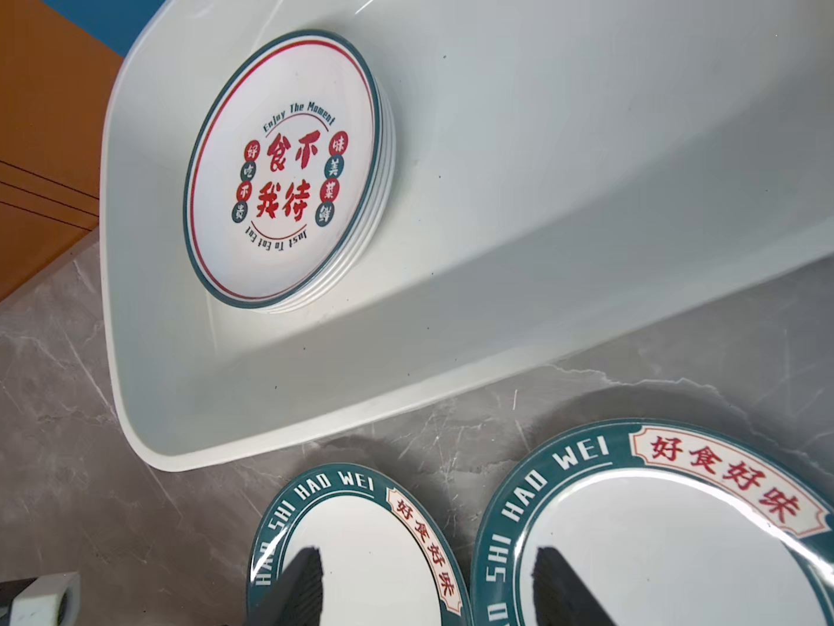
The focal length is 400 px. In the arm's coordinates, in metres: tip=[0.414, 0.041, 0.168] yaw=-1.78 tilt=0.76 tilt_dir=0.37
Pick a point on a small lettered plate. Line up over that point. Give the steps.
Small lettered plate: at (754, 599)
Spot straight below the gripper: (538, 474)
Gap right in the image ≈ 0.093 m
Gap up in the image ≈ -0.046 m
Image right, in the arm's axes = (cos(yaw), sin(yaw)) = (cos(-1.78), sin(-1.78)) = (-0.208, -0.978)
Image up, in the arm's axes = (-sin(yaw), cos(yaw)) = (0.978, -0.208)
Move = gap right × image right + gap up × image up = 0.093 × (-0.208, -0.978) + (-0.046) × (0.978, -0.208) = (-0.064, -0.081) m
Goal = tip + move = (0.414, 0.041) + (-0.064, -0.081) = (0.350, -0.040) m
Distance to move = √((-0.064)² + (-0.081)²) = 0.103 m
Lined up before moving (within 0.02 m)? 0.103 ≥ 0.02, so no
